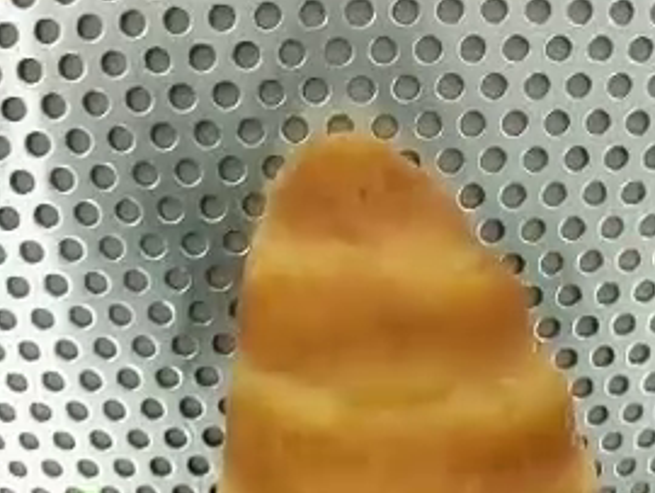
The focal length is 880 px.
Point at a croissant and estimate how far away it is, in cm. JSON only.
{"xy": [403, 462], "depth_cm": 13.2}
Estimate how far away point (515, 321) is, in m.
0.14
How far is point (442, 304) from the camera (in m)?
0.13
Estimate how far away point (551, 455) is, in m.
0.14
